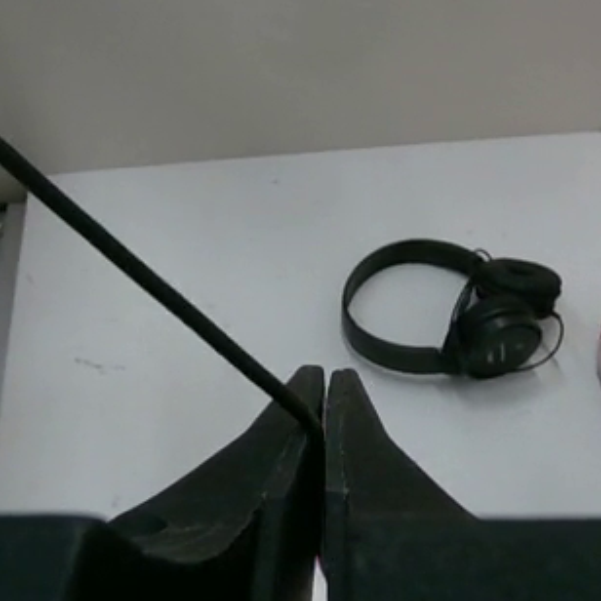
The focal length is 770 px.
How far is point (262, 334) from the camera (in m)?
0.624
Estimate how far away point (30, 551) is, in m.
0.033
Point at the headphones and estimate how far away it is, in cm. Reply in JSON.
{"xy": [492, 336], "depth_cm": 56.5}
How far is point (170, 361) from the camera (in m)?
0.598
